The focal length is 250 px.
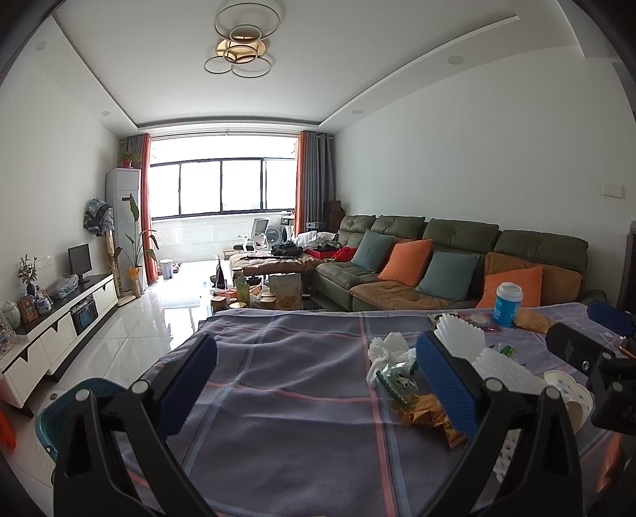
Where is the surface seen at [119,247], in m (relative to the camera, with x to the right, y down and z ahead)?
(-2.513, -0.212, 2.314)

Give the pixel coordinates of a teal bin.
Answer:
[58,419]

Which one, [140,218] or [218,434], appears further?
[140,218]

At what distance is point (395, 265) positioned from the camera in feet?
6.281

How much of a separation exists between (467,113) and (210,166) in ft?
13.578

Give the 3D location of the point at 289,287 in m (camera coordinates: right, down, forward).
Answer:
(-0.150, 0.117, 1.202)

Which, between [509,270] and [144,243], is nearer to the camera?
[509,270]

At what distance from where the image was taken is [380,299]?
1.468 meters

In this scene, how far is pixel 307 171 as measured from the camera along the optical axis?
3.686m

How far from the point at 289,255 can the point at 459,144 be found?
2158 millimetres

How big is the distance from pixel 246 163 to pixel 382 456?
4757 mm

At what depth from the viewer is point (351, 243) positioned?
2796mm

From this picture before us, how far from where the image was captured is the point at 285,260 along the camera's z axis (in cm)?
251.0

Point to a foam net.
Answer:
[461, 338]

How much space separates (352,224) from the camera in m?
2.979

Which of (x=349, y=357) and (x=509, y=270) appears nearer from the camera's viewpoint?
(x=349, y=357)

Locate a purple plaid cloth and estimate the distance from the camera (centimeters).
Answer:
[278, 381], 26.7 centimeters

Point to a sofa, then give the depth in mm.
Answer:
(462, 237), 1585 mm

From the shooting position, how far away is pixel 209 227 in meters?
4.206

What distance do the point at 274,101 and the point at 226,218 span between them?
95.43 inches

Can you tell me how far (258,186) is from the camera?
436.9cm
